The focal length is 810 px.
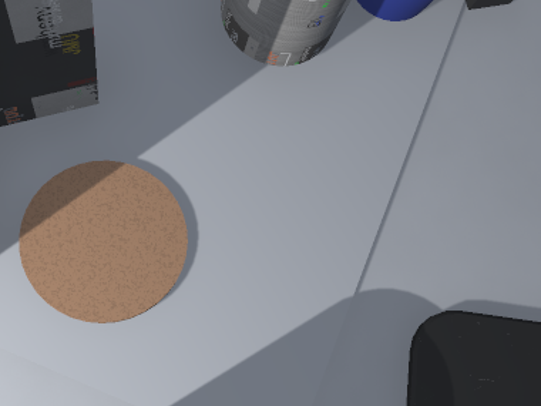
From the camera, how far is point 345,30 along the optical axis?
49.2 centimetres

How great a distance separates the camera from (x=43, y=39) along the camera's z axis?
36.0 cm

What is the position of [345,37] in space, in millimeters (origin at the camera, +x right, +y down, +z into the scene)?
(46, -100, 491)

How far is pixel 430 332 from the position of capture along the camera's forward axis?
1.457 feet

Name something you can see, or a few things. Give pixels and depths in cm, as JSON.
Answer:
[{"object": "coaster", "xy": [103, 241], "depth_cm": 42.9}]

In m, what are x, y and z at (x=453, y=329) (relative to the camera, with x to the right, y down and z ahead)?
(0.101, 0.070, 0.447)

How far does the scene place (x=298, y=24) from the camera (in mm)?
423

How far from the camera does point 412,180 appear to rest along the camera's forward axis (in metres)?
0.477

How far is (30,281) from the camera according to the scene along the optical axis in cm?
41.7

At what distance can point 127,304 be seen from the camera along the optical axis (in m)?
0.422

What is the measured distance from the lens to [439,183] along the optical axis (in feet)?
1.573
